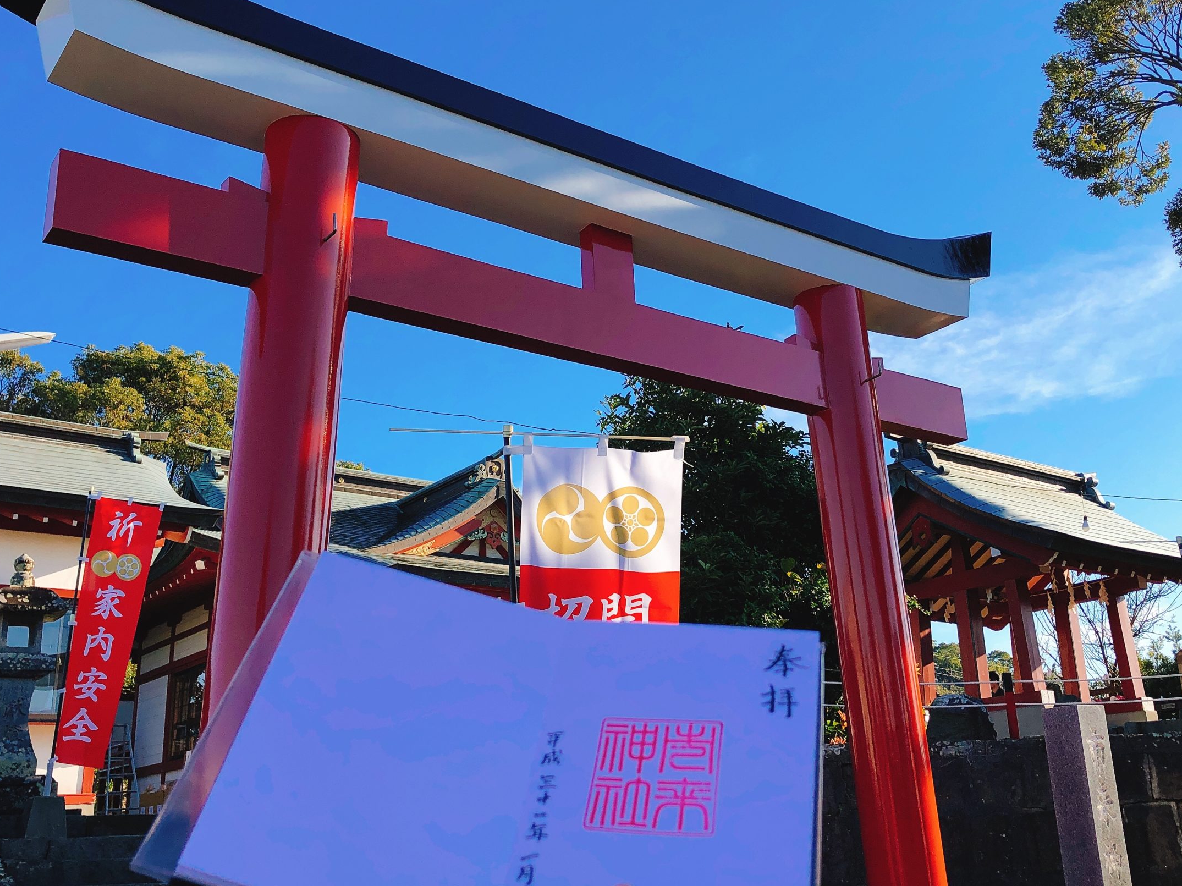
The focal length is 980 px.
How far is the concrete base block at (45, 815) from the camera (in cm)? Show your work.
Endpoints: (45, 795), (45, 839)
Actual size ≈ 28.1 cm
Size in the image = 839 − 795 = 44 px
Distance from the camera = focal length × actual size ÷ size in the image = 980 × 28.1 ÷ 44 = 625.9 cm
